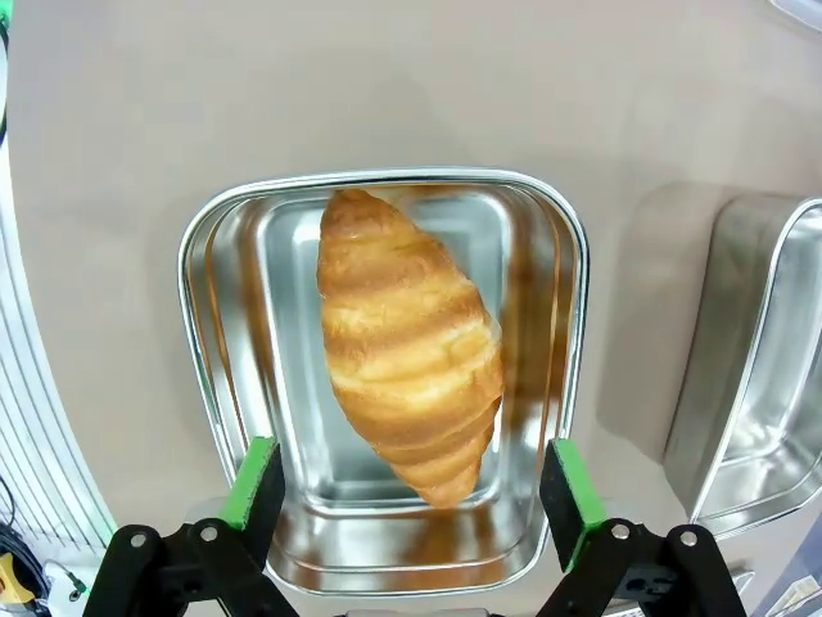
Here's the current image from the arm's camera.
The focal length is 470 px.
Input: Jaw opening for the bread?
Output: around 6.1 centimeters
Input: Can you estimate how far the steel container located at column 207, row 296 is from the bread located at column 409, row 348?
Output: around 7.1 centimeters
Input: How far is the steel container from where the picture was taken?
Output: around 14.7 centimeters
